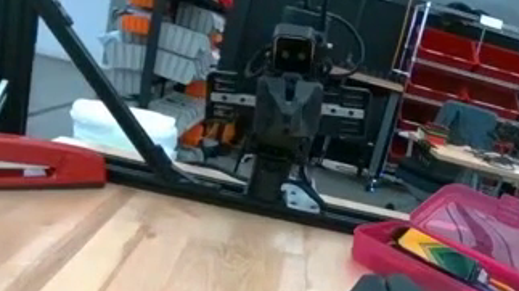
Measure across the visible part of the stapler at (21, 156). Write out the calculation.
Real span ≈ 5.9 cm
Edge pixels: (21, 137), (21, 187)
Span in the image = 187 − 137 = 50 px
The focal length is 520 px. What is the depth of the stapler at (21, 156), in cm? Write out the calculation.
Distance from the camera = focal length × real span ÷ span in the image = 520 × 5.9 ÷ 50 = 61.4 cm
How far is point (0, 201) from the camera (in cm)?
57.5
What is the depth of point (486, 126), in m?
3.335
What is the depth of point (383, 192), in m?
3.733
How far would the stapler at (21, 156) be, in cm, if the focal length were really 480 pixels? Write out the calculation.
Distance from the camera = focal length × real span ÷ span in the image = 480 × 5.9 ÷ 50 = 56.6 cm
